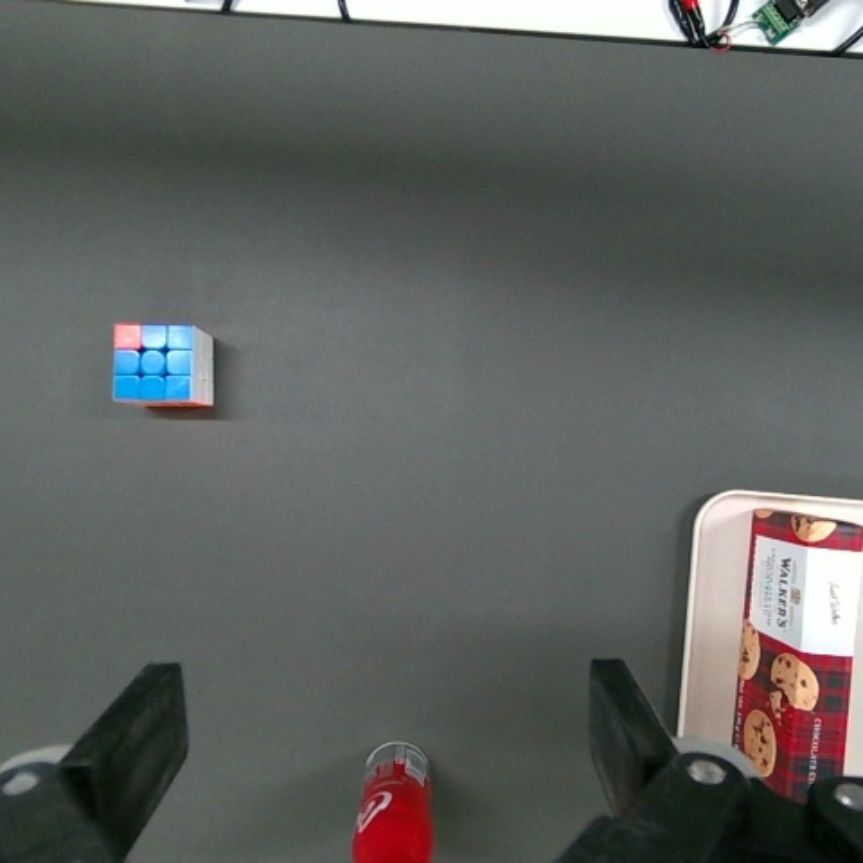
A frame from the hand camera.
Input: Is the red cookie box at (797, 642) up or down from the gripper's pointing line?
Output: down
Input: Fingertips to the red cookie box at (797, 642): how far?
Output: 42.4 centimetres
